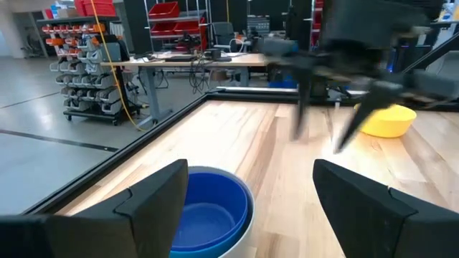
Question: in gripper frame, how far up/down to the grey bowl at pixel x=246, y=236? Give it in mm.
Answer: 122 mm down

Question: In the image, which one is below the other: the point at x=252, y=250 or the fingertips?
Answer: The point at x=252, y=250

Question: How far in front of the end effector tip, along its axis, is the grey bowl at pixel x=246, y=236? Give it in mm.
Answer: About 84 mm

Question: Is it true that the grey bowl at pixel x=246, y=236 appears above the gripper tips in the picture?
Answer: No

